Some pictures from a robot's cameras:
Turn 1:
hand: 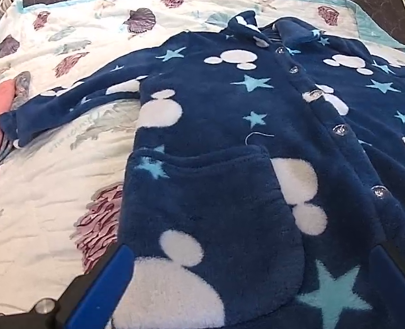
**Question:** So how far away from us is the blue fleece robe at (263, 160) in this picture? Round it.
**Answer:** The blue fleece robe at (263, 160) sits about 24cm away.

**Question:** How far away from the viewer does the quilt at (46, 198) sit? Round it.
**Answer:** It's about 28cm away.

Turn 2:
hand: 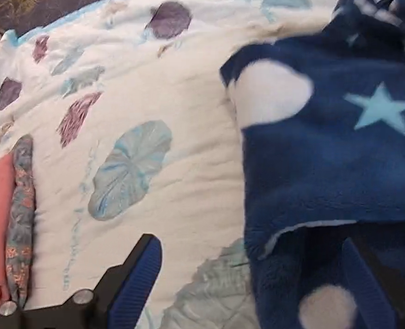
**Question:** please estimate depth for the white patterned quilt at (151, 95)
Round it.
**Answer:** Maybe 33cm.

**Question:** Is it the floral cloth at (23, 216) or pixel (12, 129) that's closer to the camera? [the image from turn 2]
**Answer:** Going with the floral cloth at (23, 216).

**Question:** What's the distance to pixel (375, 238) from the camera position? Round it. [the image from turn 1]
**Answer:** Roughly 17cm from the viewpoint.

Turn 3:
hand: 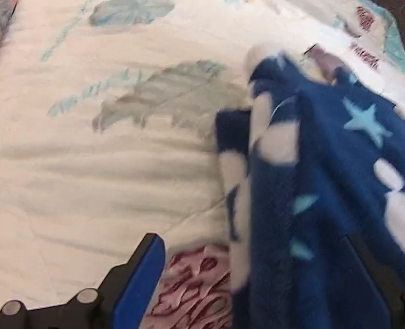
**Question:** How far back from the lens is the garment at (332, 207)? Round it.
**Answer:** Looks like 12cm.

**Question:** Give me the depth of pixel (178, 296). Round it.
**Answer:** The depth is 14cm.

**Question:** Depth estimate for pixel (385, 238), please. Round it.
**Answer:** Pixel (385, 238) sits about 13cm away.

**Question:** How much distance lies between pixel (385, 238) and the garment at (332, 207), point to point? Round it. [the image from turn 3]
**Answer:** Approximately 4cm.

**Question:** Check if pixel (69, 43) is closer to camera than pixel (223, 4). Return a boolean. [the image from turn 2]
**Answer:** False

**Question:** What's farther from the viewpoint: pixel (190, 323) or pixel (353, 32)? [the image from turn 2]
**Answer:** Pixel (353, 32).

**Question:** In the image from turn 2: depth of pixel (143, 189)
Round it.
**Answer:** Close to 23cm.

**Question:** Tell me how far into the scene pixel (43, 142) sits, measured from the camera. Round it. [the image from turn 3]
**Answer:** I'd say 18cm.

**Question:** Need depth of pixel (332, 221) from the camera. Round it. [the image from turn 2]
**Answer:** 12cm, roughly.

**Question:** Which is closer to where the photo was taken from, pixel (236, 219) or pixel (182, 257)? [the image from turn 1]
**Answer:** Pixel (182, 257), it seems.

